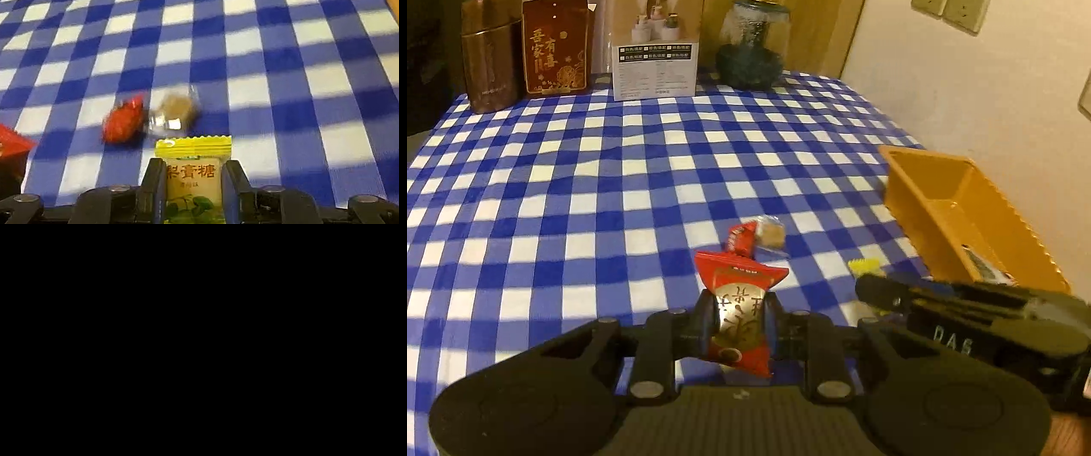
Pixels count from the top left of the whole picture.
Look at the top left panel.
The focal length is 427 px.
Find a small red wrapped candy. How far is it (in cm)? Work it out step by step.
Position in the image: (124, 122)
Endpoints: (102, 133), (145, 112)
Size in the image = sqrt((145 - 102)^2 + (133 - 112)^2) = 48 px
Real size ≈ 3.0 cm
Depth = focal length * real size / size in the image = 427 * 3.0 / 48 = 26.7 cm
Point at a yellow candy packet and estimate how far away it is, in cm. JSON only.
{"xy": [195, 187], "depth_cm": 13.5}
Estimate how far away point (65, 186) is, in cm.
25.1
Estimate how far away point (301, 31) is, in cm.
31.9
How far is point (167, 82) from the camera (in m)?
0.31
